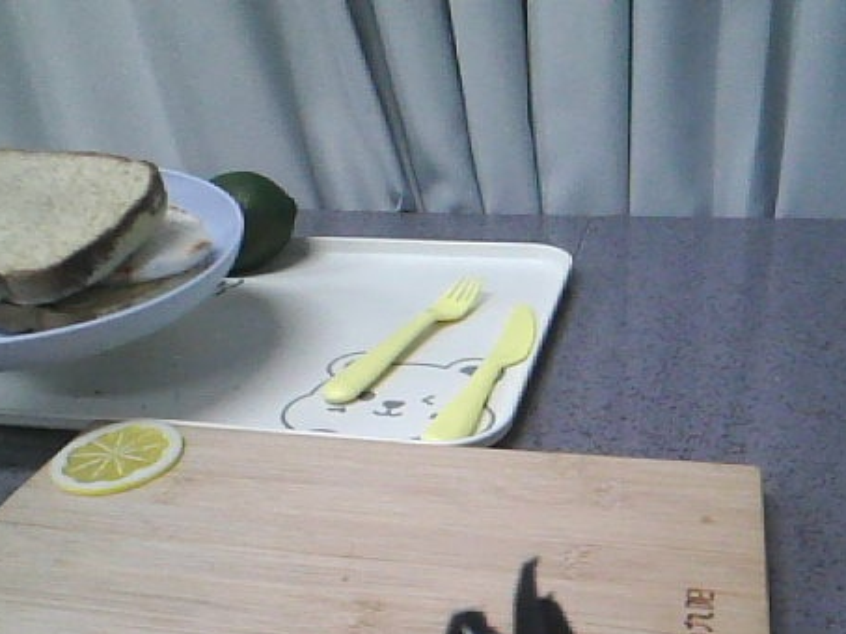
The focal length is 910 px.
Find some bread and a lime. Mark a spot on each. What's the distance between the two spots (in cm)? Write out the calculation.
Bread: at (27, 228), depth ~ 47.5 cm
Lime: at (267, 206), depth ~ 63.9 cm
Gap in the image plane ~ 9.6 cm
Depth gap = 63.9 - 47.5 = 16.4 cm
Total distance = sqrt(gap in the image plane**2 + depth gap**2) = sqrt(9.6**2 + 16.4**2) = 19.0 cm
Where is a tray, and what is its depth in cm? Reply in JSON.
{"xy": [246, 362], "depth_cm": 54.1}
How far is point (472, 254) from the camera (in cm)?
66.0
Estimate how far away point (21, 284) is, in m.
0.45
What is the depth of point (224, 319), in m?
0.59
